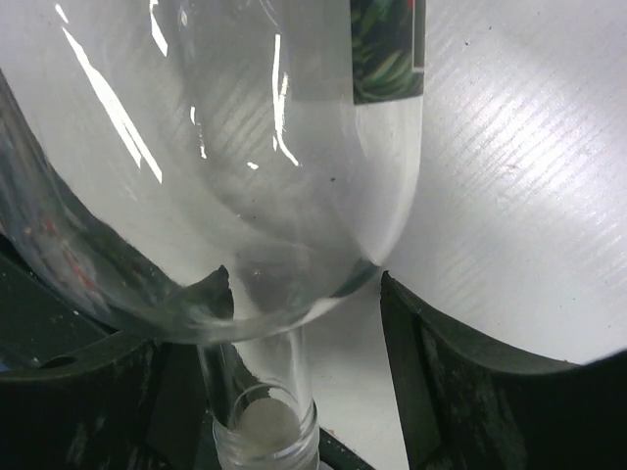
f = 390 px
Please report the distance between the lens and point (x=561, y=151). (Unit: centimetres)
12.6 cm.
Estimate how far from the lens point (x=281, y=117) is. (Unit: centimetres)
13.2 cm.
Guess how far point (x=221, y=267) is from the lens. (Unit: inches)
5.8 in.
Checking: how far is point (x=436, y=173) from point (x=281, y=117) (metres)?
0.057 m.
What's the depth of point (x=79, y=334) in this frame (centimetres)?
18.3 cm.
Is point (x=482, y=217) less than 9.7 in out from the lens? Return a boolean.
True
